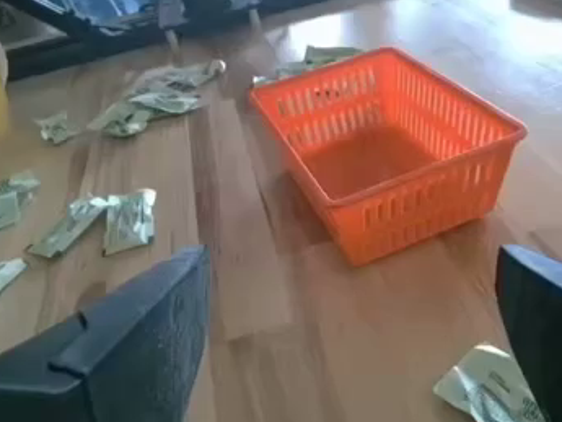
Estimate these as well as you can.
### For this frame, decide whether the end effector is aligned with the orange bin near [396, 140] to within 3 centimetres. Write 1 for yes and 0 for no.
0

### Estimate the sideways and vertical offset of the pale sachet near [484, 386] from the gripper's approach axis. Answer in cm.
6.2 to the right, then 10.3 down

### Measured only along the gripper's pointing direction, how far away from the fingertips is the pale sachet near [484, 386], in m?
0.077

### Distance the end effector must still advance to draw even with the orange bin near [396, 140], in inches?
10.6

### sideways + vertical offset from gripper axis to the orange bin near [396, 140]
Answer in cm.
5.1 to the right, then 5.6 down

